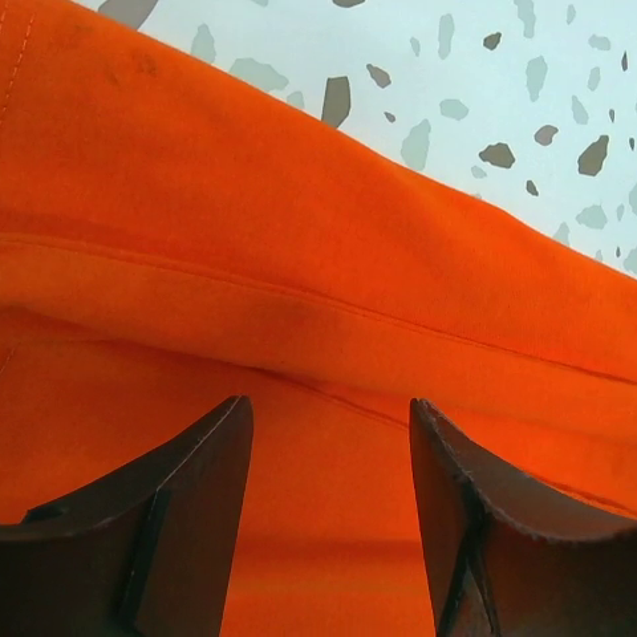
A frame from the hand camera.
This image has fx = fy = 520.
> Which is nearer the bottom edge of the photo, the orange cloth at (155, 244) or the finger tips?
The finger tips are nearer the bottom of the photo than the orange cloth at (155, 244).
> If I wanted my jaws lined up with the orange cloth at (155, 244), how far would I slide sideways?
57mm to the left to line up with the orange cloth at (155, 244).
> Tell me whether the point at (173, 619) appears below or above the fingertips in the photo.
The point at (173, 619) appears below the fingertips in the photo.
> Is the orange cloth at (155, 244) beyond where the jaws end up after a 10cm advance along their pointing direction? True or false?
false
